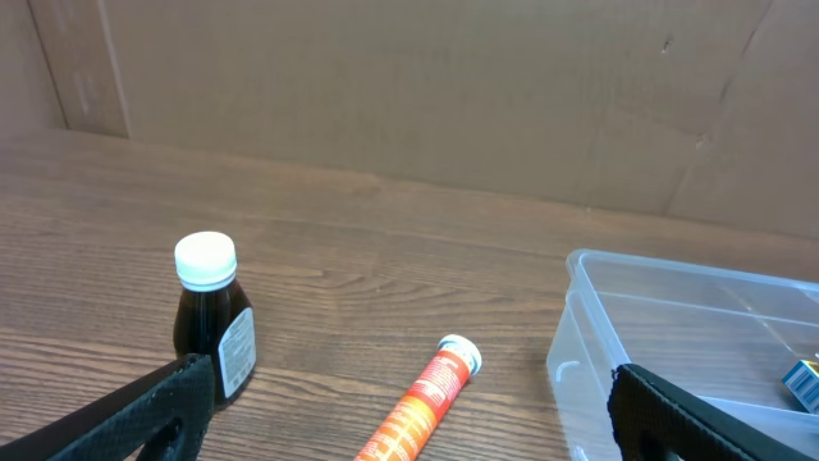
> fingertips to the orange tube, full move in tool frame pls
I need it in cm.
1 centimeter to the right, 13 centimeters down, 11 centimeters forward
